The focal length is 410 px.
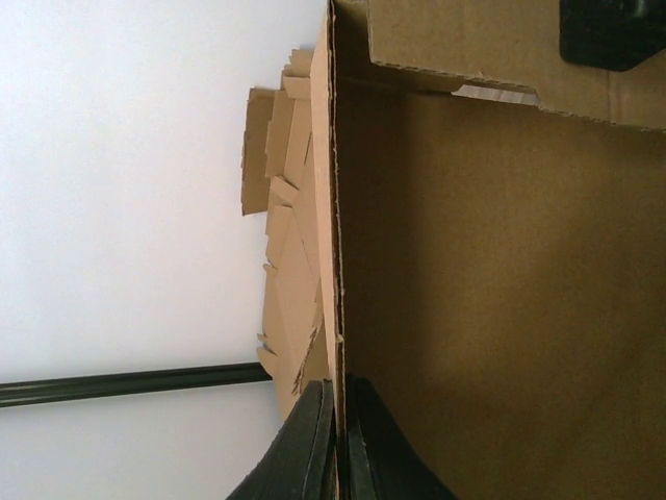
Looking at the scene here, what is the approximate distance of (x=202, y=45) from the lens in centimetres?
51.3

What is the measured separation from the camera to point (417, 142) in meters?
0.113

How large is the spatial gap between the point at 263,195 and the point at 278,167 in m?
0.081

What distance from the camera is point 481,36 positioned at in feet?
0.266

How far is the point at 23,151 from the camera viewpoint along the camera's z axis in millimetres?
514

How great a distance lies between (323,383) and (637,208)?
11.6 cm

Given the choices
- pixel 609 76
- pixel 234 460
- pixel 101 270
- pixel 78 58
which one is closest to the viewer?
pixel 609 76

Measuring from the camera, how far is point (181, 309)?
28.48 inches

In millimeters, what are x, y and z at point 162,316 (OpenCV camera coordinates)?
(-308, 110, 718)

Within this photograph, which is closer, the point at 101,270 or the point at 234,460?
the point at 101,270

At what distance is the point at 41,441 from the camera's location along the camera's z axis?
0.654 meters

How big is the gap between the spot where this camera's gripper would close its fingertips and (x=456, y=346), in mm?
36

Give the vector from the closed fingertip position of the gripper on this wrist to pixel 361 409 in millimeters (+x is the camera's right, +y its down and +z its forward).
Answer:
(4, -7, -22)

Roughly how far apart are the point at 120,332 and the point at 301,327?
371mm

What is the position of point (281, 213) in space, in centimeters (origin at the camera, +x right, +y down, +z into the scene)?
(-8.2, -6.0, 60.0)

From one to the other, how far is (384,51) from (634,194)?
103mm

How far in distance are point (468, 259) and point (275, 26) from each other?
1.712 feet

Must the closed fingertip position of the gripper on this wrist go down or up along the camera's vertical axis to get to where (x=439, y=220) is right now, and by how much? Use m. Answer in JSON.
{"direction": "up", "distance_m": 0.044}

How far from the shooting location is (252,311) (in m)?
0.775

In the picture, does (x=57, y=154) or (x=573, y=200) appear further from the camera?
(x=57, y=154)

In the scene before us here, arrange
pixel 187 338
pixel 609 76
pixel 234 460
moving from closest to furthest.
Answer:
pixel 609 76 → pixel 234 460 → pixel 187 338

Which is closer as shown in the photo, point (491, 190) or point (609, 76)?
point (609, 76)

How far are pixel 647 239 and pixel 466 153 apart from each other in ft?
0.230

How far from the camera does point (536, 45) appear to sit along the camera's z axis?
0.085 m

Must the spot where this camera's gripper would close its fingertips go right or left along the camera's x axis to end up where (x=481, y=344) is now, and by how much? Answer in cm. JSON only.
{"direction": "right", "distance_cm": 3.9}

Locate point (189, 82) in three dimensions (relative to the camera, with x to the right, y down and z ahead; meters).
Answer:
(-0.194, -0.224, 0.532)

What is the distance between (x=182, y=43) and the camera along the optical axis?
19.88 inches
